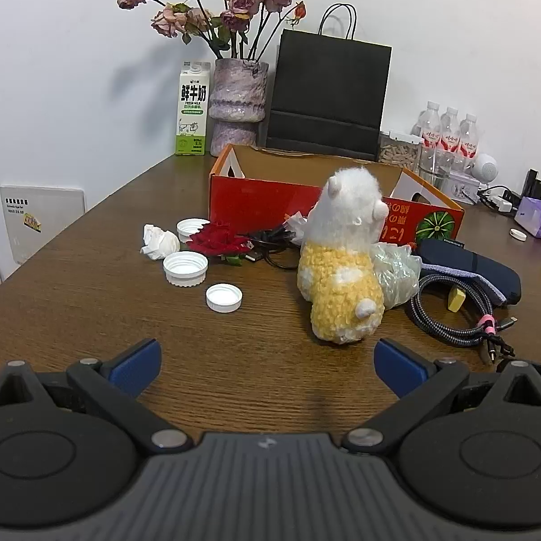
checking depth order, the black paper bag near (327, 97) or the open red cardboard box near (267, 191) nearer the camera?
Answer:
It looks like the open red cardboard box is nearer.
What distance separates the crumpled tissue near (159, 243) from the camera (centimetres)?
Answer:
Somewhere near 32.9 centimetres.
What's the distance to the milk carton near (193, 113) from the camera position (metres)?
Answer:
Approximately 0.734 metres.
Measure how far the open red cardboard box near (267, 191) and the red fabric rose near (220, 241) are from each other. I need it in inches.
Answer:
Around 3.3 inches.
